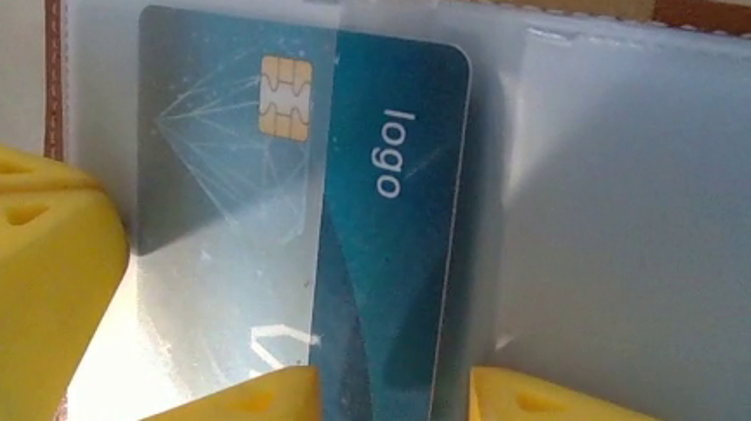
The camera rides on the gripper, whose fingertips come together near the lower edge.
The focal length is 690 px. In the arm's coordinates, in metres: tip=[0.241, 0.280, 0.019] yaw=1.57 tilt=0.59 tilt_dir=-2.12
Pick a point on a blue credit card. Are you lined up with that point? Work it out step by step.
Blue credit card: pixel (302, 146)
Where the gripper would land: (403, 397)
Error right in the picture ≈ -0.015 m
Error up in the picture ≈ 0.035 m
Picture right, in the arm's axes = (cos(yaw), sin(yaw)) = (cos(1.57), sin(1.57)) = (0.001, 1.000)
Picture up, in the arm's axes = (-sin(yaw), cos(yaw)) = (-1.000, 0.001)
Move = error right · picture right + error up · picture up = -0.015 · (0.001, 1.000) + 0.035 · (-1.000, 0.001) = (-0.035, -0.015) m
Target = tip + move = (0.241, 0.280) + (-0.035, -0.015) = (0.206, 0.265) m
Distance to move = √((-0.035)² + (-0.015)²) = 0.038 m
Lined up (within 0.02 m)? 0.038 ≥ 0.02, so no
